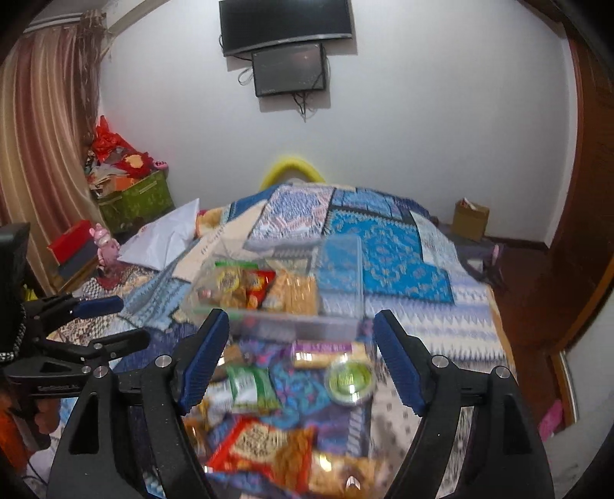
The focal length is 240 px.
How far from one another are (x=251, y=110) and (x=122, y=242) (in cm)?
131.0

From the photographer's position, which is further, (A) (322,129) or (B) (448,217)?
(B) (448,217)

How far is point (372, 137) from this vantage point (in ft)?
3.91

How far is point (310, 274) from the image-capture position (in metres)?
0.43

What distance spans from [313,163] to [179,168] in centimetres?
100.0

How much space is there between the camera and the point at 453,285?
37.2 centimetres

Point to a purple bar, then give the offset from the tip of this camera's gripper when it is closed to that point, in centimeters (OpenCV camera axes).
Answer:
(326,351), offset (3.2, 8.4, 14.7)

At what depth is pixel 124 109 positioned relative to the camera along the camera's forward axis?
1253 mm

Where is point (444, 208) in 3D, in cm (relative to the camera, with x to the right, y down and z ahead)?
(94.4, -30.5, 133.3)

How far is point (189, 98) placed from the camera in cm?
120.1

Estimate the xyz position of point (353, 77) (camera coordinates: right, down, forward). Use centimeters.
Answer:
(29.0, -96.3, 100.1)

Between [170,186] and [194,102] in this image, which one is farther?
[170,186]

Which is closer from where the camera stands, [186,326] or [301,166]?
[186,326]

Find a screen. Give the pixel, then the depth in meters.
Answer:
(290, 69), 0.974 meters

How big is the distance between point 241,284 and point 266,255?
5.79 inches

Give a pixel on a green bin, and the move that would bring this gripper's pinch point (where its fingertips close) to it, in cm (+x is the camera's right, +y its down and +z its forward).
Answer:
[134,200], offset (-110.5, -40.0, 114.1)

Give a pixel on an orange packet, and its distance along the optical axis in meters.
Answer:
[265, 449], 0.170 meters

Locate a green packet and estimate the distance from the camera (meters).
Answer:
(250, 388), 0.231 meters

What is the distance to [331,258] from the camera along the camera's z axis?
44.5 cm

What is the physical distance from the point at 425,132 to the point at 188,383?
1473 millimetres

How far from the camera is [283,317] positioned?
280mm

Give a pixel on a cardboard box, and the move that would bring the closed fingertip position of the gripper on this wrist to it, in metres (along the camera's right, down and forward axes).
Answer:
(470, 217), offset (0.915, -0.237, 0.897)

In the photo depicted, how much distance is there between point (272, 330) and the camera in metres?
0.31
